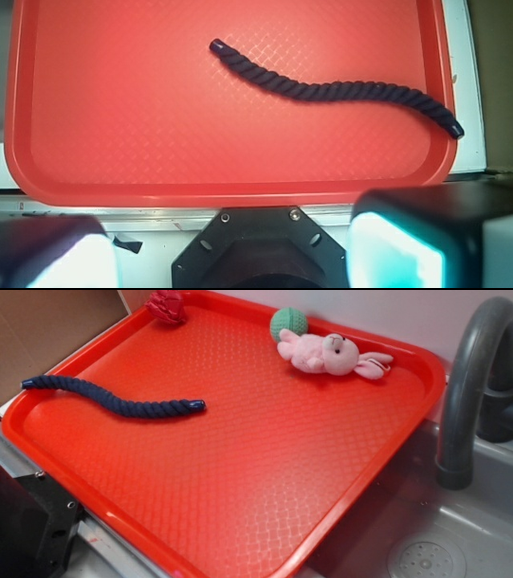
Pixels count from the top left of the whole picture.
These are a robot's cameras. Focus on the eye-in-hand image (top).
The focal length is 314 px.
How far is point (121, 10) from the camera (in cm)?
29.5
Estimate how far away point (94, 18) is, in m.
0.294
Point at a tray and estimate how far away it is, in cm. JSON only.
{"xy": [138, 95], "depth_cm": 28.9}
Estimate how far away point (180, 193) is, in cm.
27.2
